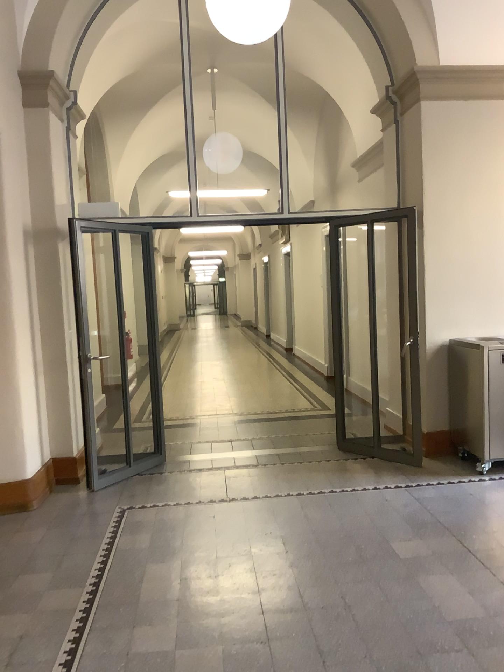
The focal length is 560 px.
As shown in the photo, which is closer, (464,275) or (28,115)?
(28,115)

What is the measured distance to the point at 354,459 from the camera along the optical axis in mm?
4742

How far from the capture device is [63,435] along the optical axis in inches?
182

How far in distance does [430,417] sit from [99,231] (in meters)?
3.15

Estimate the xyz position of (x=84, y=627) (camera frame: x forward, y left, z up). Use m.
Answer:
(2.56, 0.76, -1.36)

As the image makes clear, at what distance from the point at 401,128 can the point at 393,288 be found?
1.43m

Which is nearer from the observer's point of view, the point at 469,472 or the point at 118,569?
the point at 118,569

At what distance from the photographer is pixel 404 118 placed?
4.84 meters

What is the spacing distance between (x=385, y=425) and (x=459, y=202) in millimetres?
2000

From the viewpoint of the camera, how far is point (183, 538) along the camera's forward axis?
342cm

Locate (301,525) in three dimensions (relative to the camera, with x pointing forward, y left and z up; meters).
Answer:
(3.54, -0.32, -1.24)

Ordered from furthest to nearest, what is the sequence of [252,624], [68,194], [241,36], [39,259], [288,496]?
[68,194], [39,259], [288,496], [241,36], [252,624]

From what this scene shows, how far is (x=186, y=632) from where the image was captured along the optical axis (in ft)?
8.12

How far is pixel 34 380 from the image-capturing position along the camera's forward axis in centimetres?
417

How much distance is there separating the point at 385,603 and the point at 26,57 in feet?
14.2

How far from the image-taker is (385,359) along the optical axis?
474cm

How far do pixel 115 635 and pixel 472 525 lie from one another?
217 centimetres

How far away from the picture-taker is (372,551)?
3.14 metres

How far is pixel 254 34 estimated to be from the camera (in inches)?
120

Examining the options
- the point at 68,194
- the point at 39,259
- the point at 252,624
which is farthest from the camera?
the point at 68,194

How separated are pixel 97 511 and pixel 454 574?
234 centimetres

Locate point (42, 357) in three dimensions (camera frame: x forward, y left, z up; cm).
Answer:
(437, 163, -22)

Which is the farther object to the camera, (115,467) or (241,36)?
(115,467)
